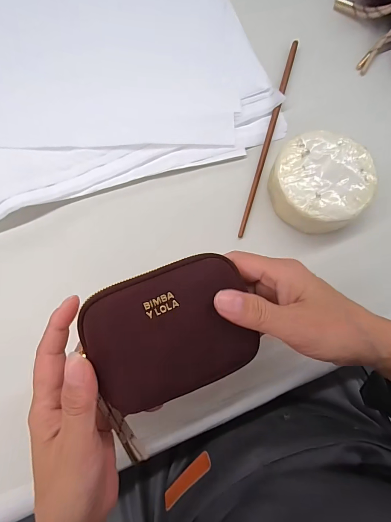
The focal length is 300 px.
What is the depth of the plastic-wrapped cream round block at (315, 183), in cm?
30.3
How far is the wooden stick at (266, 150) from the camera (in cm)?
33.4
